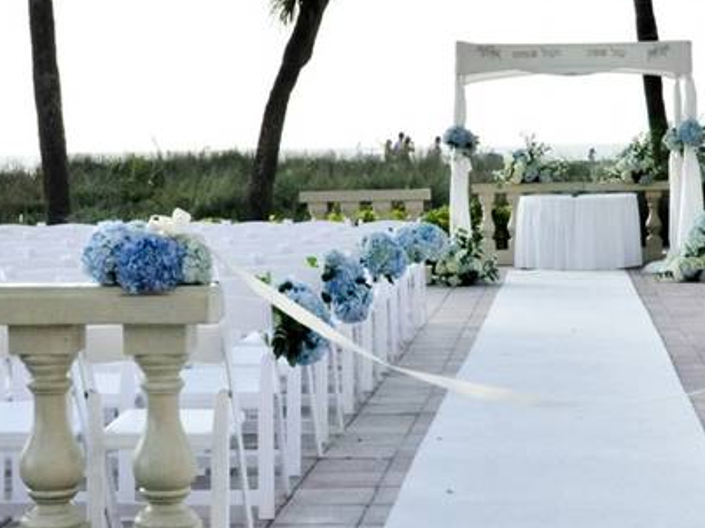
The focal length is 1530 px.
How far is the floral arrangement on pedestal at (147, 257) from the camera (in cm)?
414.1
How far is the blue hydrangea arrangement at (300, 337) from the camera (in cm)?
618.4
